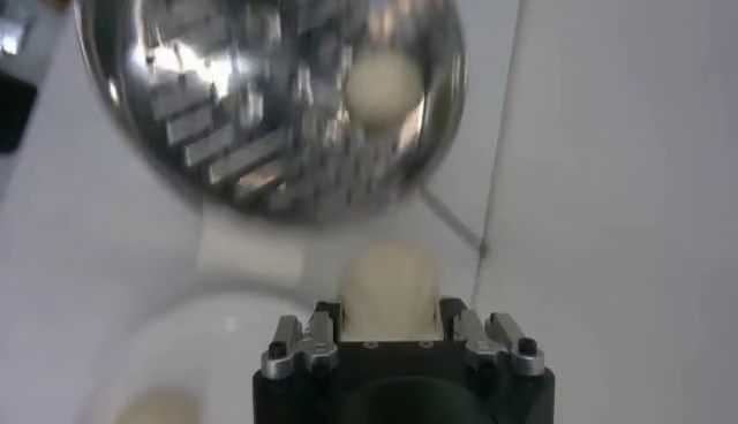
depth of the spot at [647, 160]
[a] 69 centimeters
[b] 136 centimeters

a

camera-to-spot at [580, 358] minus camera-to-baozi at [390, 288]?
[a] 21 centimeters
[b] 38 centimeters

b

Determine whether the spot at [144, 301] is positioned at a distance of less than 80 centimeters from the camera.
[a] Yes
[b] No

a

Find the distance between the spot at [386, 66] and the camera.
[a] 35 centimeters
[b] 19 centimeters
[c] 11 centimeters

a

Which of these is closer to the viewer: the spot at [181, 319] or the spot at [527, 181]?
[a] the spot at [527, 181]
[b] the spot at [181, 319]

b

